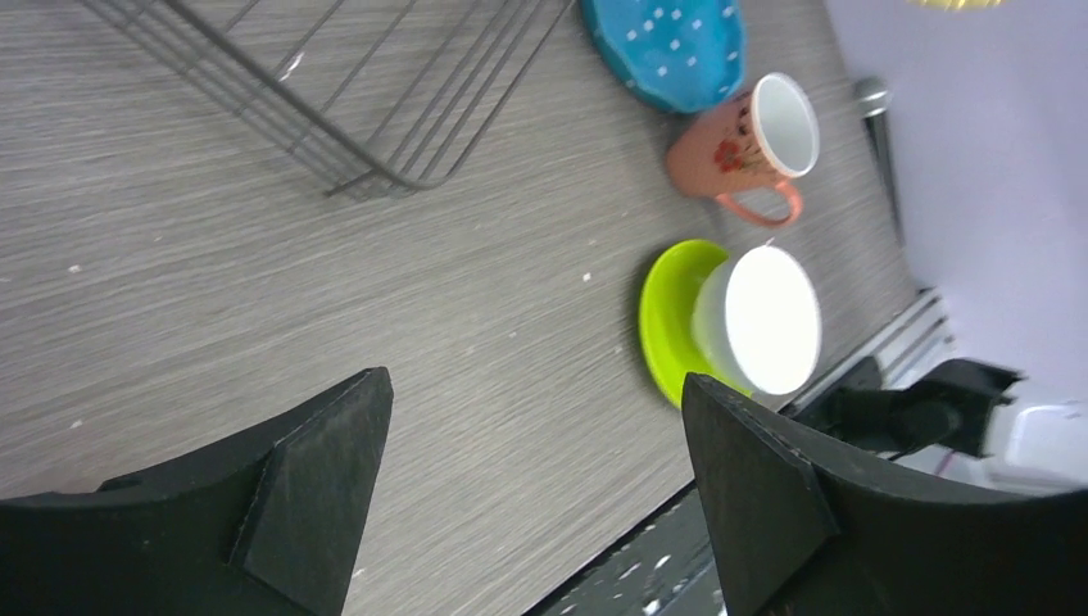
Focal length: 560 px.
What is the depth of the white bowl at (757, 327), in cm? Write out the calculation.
Actual size ≈ 11.4 cm
Edges: (731, 258), (785, 392)
Size in the image = √((785 − 731)² + (392 − 258)²) = 144 px
Distance from the camera = focal length × actual size ÷ size in the image = 560 × 11.4 ÷ 144 = 44.3 cm
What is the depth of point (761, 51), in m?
0.604
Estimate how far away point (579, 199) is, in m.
0.436
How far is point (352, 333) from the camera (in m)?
0.328
